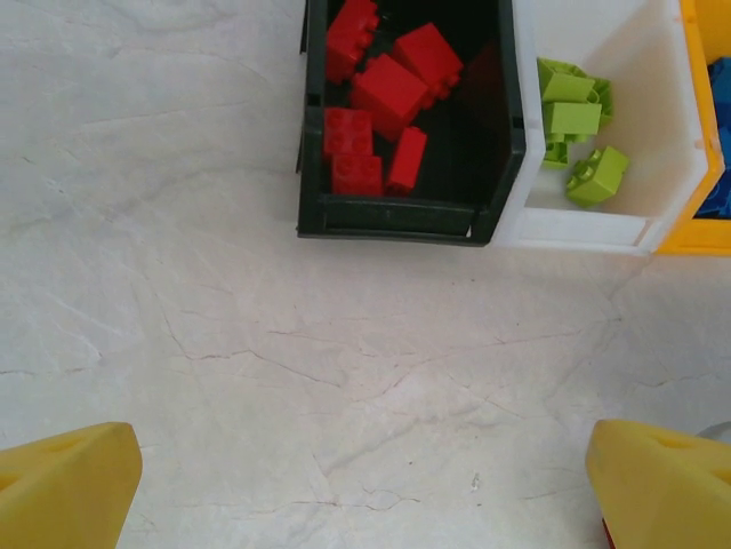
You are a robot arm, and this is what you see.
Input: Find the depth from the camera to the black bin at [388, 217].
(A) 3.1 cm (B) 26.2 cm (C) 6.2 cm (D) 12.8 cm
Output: B
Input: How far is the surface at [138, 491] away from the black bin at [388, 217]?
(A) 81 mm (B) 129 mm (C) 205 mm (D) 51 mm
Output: C
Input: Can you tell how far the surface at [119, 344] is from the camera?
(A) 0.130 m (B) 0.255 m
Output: B
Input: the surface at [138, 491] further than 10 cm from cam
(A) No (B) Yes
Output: B
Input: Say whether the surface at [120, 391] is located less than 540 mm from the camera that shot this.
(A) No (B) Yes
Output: B
